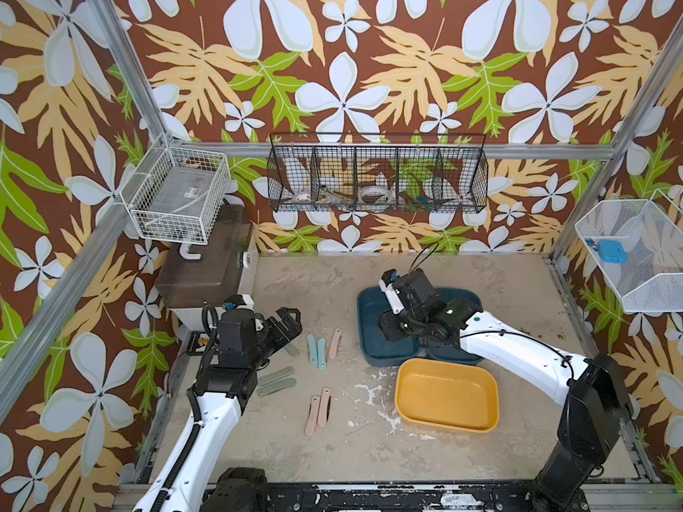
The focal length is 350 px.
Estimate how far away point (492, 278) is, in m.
1.170
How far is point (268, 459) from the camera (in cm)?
81.7
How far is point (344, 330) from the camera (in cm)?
104.1
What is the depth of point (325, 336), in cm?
102.7
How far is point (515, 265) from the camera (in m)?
1.227
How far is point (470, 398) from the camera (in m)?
0.910
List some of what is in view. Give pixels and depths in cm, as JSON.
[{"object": "pink folding knife", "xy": [324, 411], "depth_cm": 88.4}, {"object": "yellow storage box", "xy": [440, 395], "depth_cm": 91.2}]
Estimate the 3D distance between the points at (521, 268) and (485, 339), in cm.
76.7
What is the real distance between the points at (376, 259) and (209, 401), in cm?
78.8
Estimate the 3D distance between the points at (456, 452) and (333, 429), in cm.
29.6
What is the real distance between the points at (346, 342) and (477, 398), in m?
0.382
